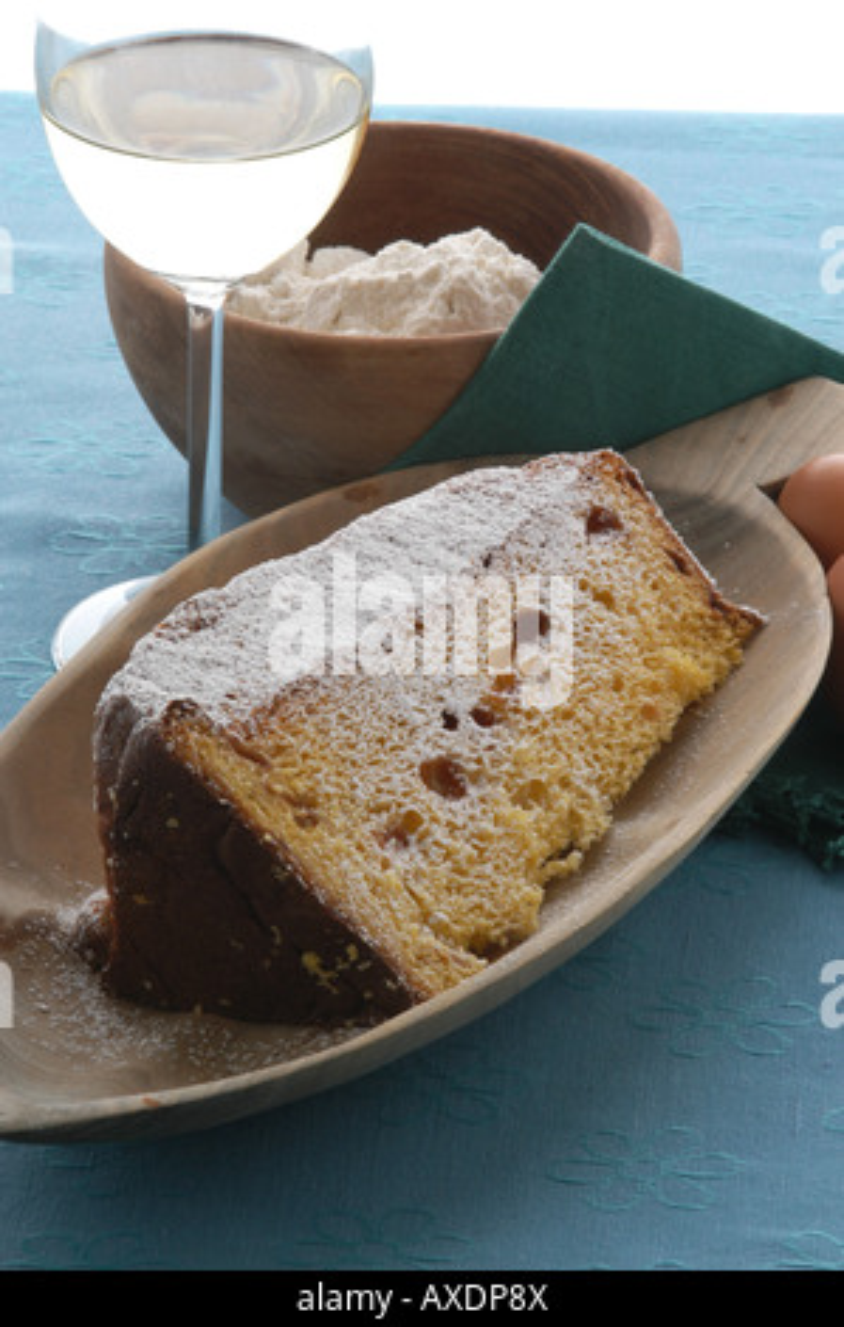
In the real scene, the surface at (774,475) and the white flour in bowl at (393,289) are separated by 13.4 centimetres, point to point.
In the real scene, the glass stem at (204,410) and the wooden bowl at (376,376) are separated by 5.4 centimetres, point to point.
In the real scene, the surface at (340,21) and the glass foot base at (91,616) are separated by 19.9 centimetres, point to point.
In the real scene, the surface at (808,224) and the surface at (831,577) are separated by 32.7 centimetres, point to point.
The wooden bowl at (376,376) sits 88.4 centimetres from the camera.
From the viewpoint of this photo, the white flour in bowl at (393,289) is 91.3 centimetres away.
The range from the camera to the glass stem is 87.1 centimetres.
